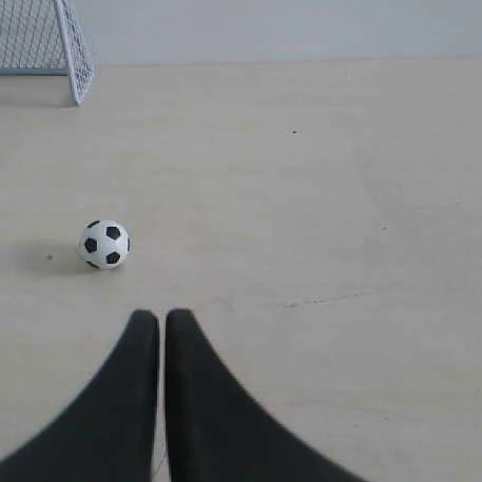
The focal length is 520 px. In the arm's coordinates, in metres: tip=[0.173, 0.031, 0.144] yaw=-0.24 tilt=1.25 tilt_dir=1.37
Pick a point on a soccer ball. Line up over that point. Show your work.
Soccer ball: at (105, 244)
Spot straight below the gripper: below the image
Error right in the image ≈ -0.052 m
Error up in the image ≈ 0.187 m
Image right, in the arm's axes = (cos(yaw), sin(yaw)) = (cos(-0.24), sin(-0.24)) = (0.971, -0.238)
Image up, in the arm's axes = (-sin(yaw), cos(yaw)) = (0.238, 0.971)
Move = error right · image right + error up · image up = -0.052 · (0.971, -0.238) + 0.187 · (0.238, 0.971) = (-0.006, 0.194) m
Target = tip + move = (0.173, 0.031) + (-0.006, 0.194) = (0.167, 0.225) m
Distance to move = √((-0.006)² + 0.194²) = 0.194 m
Lined up before moving (within 0.02 m)? 0.194 ≥ 0.02, so no
